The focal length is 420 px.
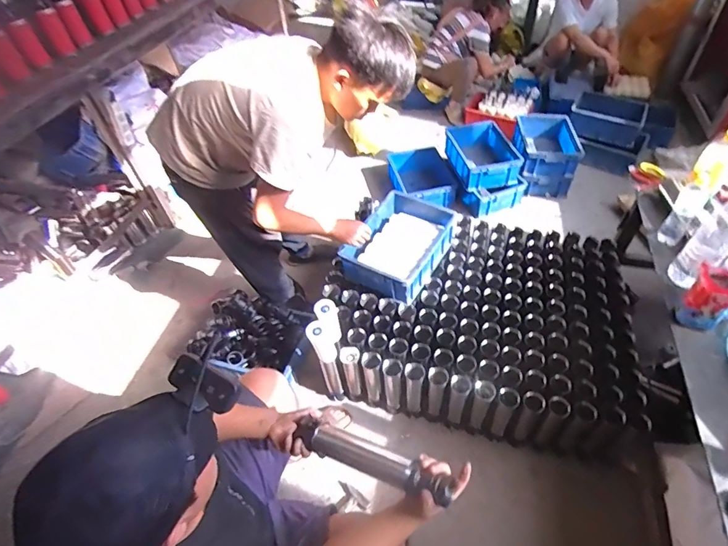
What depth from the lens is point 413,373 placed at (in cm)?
139.7

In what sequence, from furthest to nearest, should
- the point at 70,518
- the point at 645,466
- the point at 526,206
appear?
1. the point at 526,206
2. the point at 645,466
3. the point at 70,518

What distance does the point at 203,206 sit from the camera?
4.834ft

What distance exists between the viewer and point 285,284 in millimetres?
1793

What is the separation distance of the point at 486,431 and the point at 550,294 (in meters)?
0.566

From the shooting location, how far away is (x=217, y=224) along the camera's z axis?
5.102 ft

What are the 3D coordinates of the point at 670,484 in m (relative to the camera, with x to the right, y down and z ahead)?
(0.914, 0.631, 1.161)

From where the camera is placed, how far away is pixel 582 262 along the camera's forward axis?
164.6cm

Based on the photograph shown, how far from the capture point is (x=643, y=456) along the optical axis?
1.297 meters

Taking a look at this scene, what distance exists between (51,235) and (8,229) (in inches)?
9.16

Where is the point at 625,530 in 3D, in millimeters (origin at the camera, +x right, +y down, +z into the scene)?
(806, 795, 1216)

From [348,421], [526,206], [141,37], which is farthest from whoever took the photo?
[526,206]

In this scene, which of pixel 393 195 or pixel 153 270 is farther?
pixel 153 270

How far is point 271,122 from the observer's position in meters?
1.058

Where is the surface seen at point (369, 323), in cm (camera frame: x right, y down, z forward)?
(2.7, 18.6, 153.6)

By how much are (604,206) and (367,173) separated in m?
1.477

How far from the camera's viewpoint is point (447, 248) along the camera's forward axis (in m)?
1.732

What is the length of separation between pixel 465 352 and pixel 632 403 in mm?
548

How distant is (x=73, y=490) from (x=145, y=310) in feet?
5.647

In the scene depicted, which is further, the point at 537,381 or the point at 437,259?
the point at 437,259

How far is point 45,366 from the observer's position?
1.942 metres

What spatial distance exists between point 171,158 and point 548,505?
5.096ft

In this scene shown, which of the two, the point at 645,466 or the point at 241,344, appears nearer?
the point at 645,466
